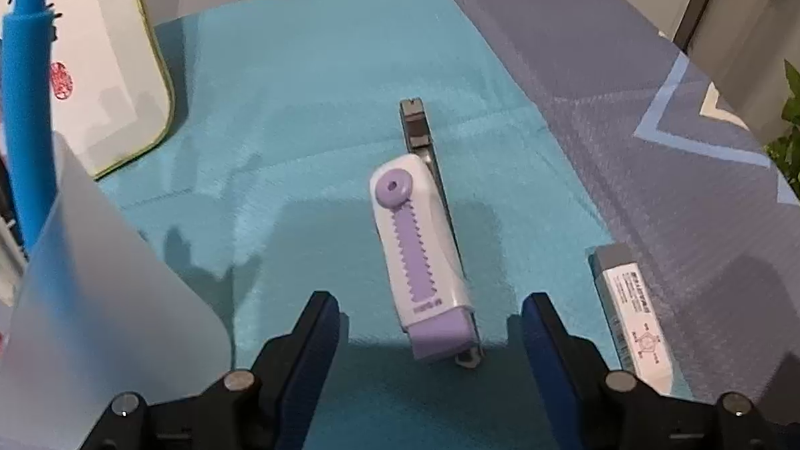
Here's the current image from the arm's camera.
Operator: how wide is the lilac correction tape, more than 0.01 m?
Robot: Yes.
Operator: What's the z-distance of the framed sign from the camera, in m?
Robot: 0.157
